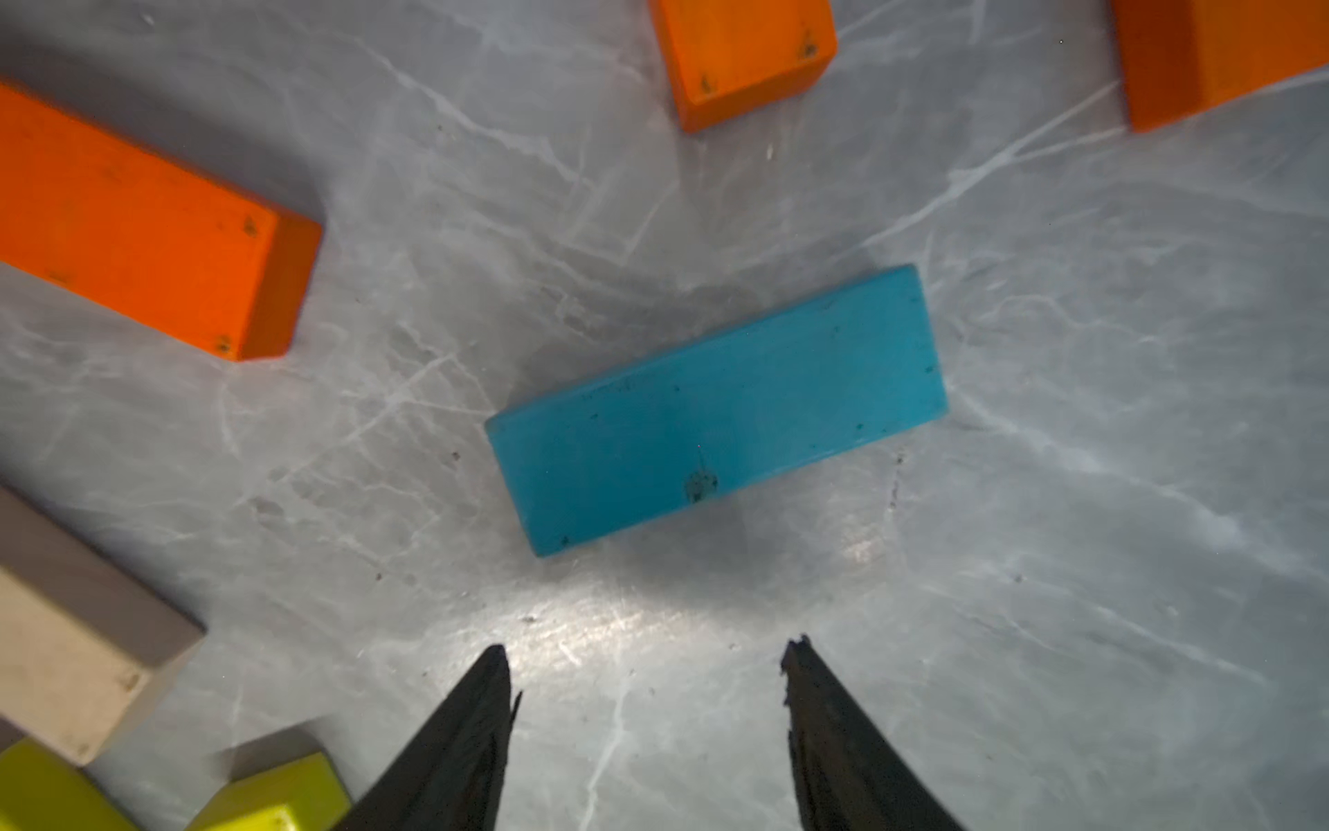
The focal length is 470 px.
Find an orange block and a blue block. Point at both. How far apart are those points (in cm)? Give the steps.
Orange block: at (122, 226), depth: about 8.8 cm
Blue block: at (819, 379), depth: about 9.4 cm
Difference in the image plane: about 13.7 cm
Depth difference = 9.4 - 8.8 = 0.6 cm
Distance = sqrt(difference in the image plane^2 + depth difference^2) = sqrt(13.7^2 + 0.6^2) = 13.7 cm
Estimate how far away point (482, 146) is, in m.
0.099
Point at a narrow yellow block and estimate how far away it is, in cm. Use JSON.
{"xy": [293, 798], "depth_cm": 11.1}
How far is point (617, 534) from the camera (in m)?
0.114
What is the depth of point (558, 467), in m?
0.097
